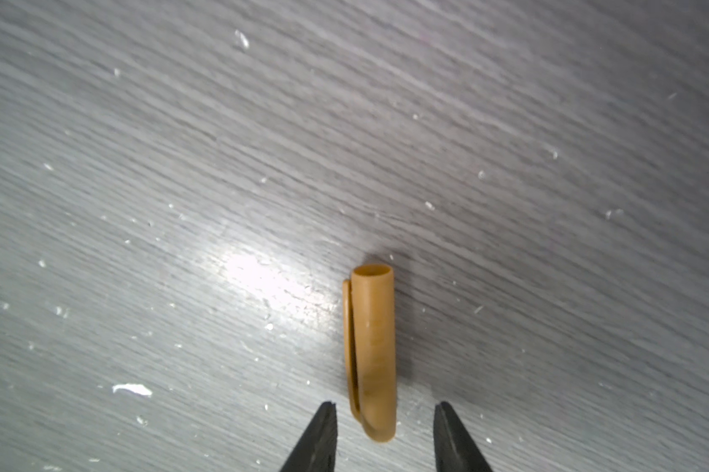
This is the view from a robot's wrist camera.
How far is the orange-brown cap at 375,340 from where the fingertips are? Give it in cm. A rough figure will do.
3 centimeters.
